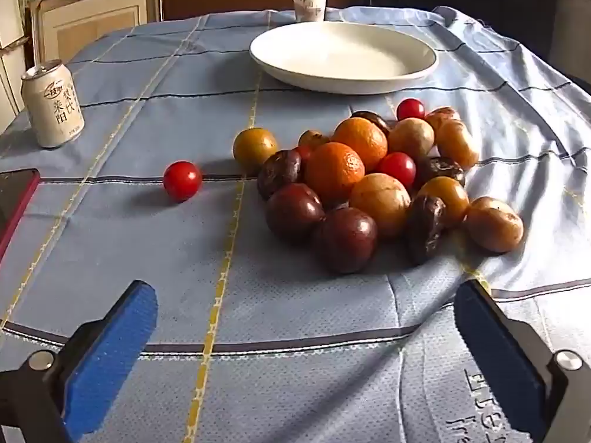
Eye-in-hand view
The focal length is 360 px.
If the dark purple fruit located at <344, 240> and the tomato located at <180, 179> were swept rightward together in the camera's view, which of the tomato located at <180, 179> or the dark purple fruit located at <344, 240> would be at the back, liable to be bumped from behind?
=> the tomato
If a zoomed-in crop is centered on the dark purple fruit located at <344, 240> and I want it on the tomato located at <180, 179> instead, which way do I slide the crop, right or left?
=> left
